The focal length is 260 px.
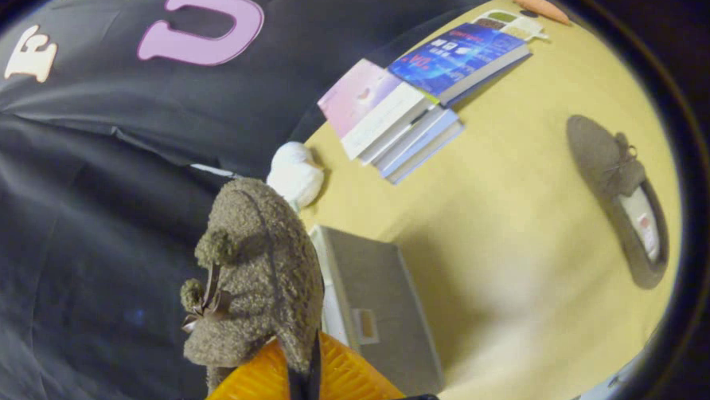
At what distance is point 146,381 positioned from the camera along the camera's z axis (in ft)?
0.941

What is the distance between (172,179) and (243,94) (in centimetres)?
38.2

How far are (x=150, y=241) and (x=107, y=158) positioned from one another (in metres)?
0.361

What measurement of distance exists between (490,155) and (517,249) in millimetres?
164

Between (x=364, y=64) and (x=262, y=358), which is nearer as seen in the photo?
(x=262, y=358)

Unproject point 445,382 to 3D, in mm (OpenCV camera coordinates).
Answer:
(138, 265, 252)

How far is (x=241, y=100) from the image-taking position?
2.284 ft

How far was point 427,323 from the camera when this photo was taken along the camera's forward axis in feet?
1.041

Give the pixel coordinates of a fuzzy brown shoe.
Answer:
[257,273]

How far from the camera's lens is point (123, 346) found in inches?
12.10

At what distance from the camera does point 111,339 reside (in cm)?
29.6

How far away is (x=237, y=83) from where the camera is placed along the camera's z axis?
649 mm

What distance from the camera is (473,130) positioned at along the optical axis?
39.7cm

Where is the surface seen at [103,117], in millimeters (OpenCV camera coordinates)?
(-774, -364, 505)

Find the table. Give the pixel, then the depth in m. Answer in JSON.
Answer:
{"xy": [509, 313], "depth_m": 0.253}

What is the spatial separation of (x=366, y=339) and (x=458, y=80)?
435 mm

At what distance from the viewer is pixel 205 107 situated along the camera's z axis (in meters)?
0.669

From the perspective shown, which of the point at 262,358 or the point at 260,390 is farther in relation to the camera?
the point at 262,358

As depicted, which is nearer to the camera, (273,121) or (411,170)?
(411,170)
